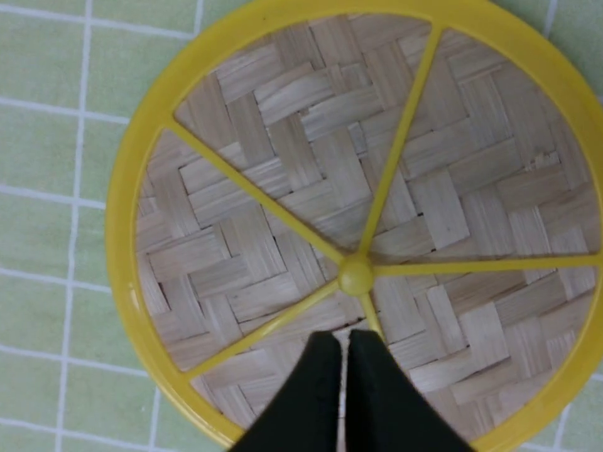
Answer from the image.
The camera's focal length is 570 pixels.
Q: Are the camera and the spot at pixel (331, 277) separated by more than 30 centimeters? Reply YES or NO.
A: NO.
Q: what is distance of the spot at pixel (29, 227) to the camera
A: About 26.8 centimeters.
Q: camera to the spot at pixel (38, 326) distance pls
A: About 28.0 centimeters.
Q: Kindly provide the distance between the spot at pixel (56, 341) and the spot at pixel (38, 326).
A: About 1.1 centimeters.
